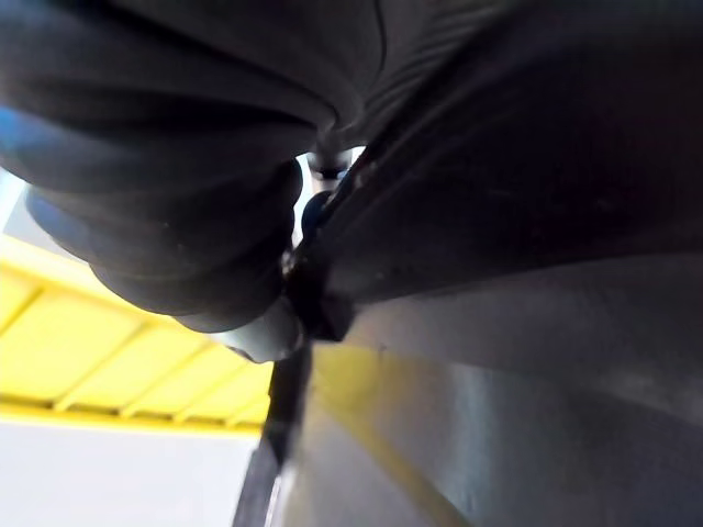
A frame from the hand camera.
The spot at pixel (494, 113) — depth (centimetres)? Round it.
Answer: Approx. 6 centimetres.
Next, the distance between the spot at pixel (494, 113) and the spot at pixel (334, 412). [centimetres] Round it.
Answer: Approx. 14 centimetres.
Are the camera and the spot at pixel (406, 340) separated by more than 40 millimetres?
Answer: Yes.
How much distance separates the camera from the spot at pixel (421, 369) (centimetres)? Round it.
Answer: Approx. 8 centimetres.
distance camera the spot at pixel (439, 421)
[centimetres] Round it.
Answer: Approx. 8 centimetres.
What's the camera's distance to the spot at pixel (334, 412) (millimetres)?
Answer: Approx. 163 millimetres.
